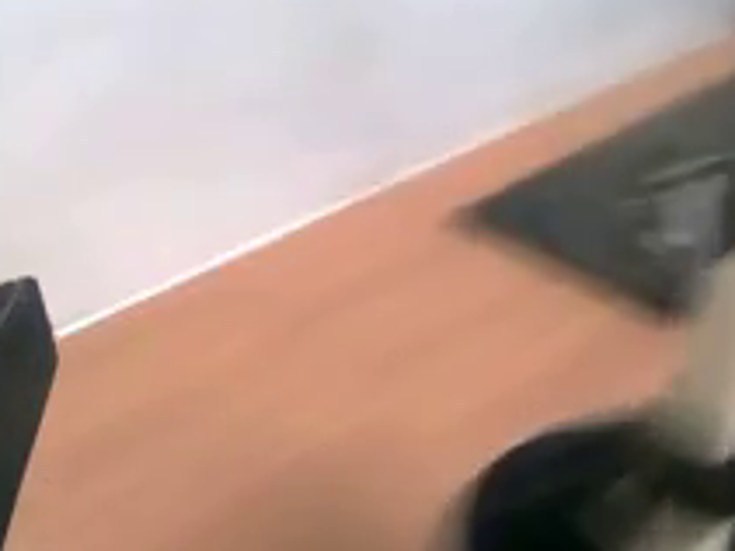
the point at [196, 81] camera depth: 79 centimetres.
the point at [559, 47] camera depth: 108 centimetres.
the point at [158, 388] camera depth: 73 centimetres.
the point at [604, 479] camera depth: 36 centimetres.
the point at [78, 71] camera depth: 72 centimetres.
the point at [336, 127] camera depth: 91 centimetres.
